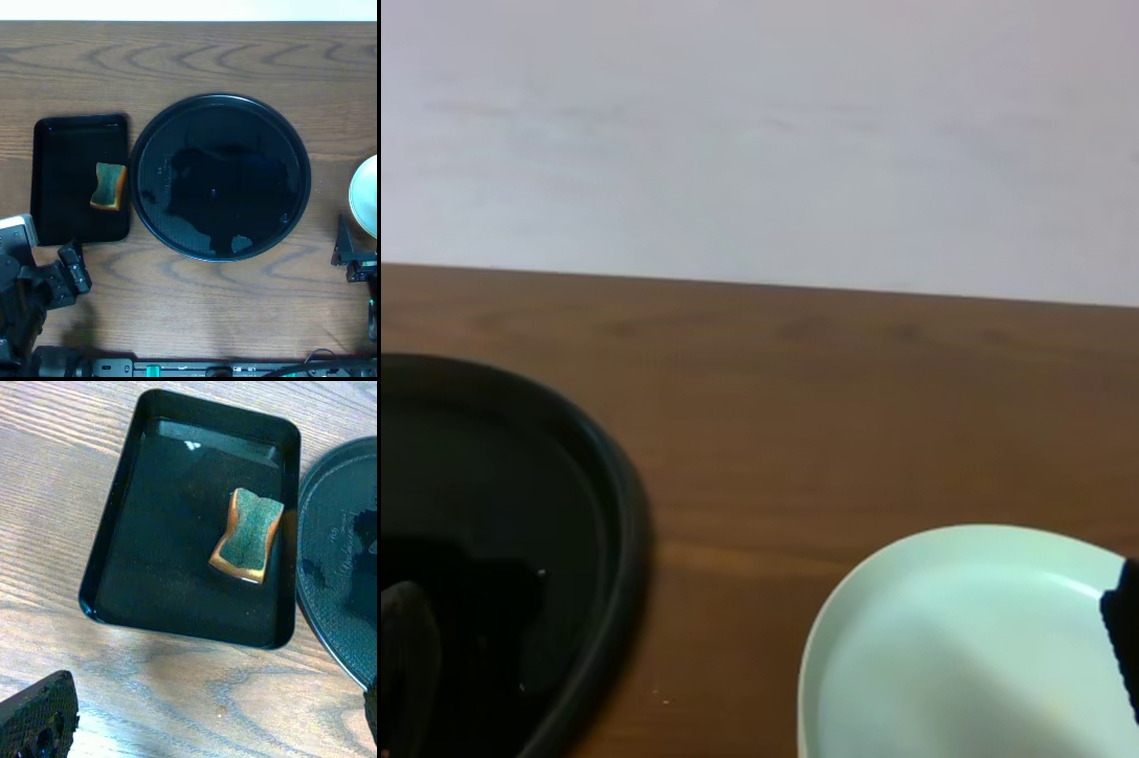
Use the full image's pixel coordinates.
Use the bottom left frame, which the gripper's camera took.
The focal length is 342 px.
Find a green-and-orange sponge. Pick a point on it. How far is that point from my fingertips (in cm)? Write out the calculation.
Where the fingertips would meet: at (218, 690), depth ≈ 9.5 cm
Green-and-orange sponge: at (249, 536), depth ≈ 33.2 cm
Ahead = object depth − fingertip depth = 33.2 − 9.5 = 23.7 cm
Right of the fingertips ≈ 2.7 cm
Down from the fingertips ≈ -6.7 cm
Distance = √(ahead² + right² + down²) = √(23.7² + 2.7² + (-6.7)²) = 24.8 cm
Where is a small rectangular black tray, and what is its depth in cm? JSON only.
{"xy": [158, 538], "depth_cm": 34.8}
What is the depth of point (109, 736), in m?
0.276
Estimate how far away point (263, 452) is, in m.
0.414
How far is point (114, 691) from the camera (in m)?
0.289
